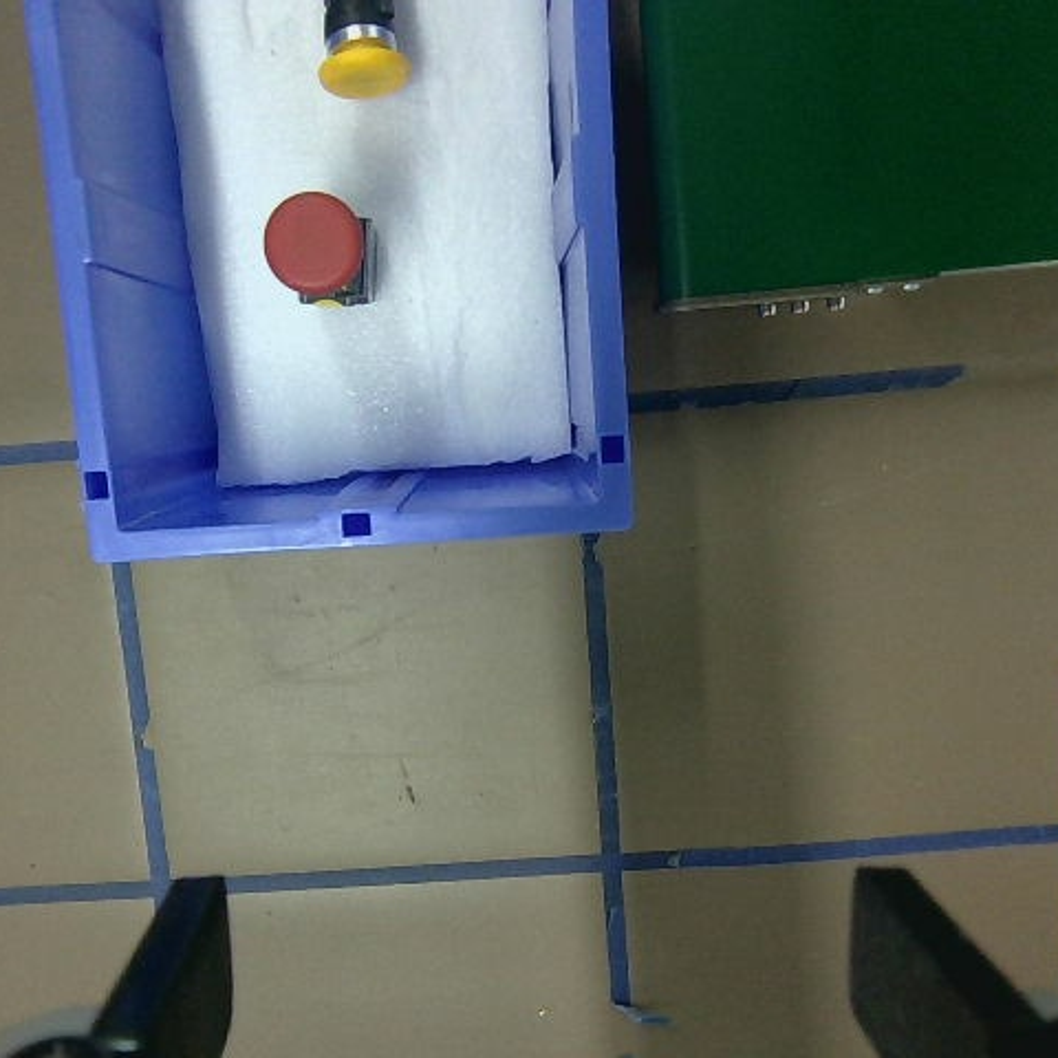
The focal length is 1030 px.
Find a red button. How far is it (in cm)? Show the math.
Pixel: (311, 230)
Edge pixels: (314, 192), (314, 296)
Size in the image = 296 - 192 = 104 px
Physical size ~ 3.9 cm
Depth = focal length * physical size / size in the image = 1030 * 3.9 / 104 = 38.6 cm
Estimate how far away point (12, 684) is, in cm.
55.3
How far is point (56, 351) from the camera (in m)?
0.529
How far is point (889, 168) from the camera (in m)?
0.430
